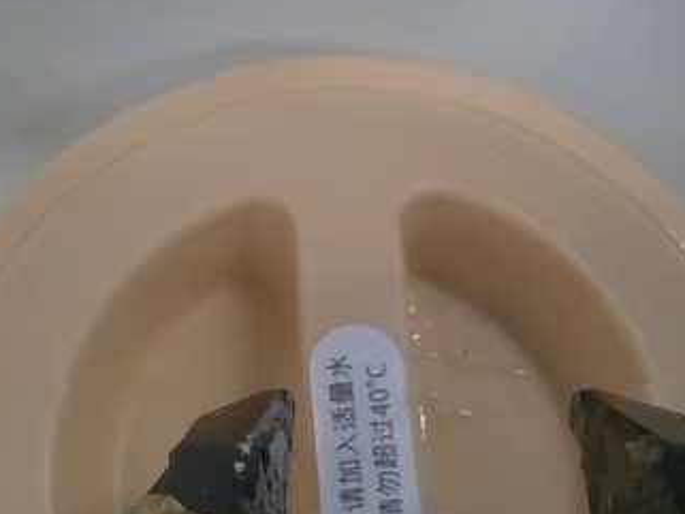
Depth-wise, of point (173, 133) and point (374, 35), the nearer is point (173, 133).
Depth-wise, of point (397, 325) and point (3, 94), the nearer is point (397, 325).
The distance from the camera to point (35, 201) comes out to 115 mm.
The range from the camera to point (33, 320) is 106 mm.
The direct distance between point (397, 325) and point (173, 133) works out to 45 mm.
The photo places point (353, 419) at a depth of 101 mm.
